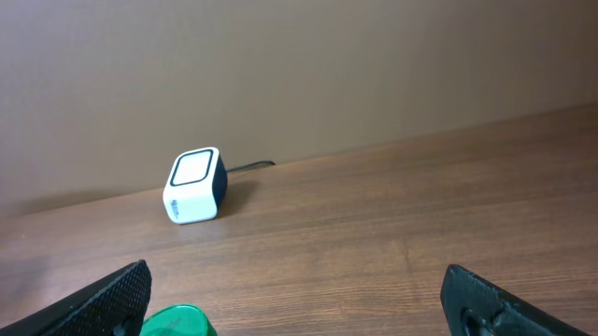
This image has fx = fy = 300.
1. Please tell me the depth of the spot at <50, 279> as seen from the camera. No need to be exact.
47 cm
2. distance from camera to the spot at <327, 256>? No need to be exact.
37 cm
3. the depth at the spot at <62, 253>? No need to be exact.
53 cm
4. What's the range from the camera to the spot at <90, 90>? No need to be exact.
60 cm
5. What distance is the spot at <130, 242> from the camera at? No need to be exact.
51 cm
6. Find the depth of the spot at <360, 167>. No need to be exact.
55 cm
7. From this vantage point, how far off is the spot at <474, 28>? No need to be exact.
51 cm
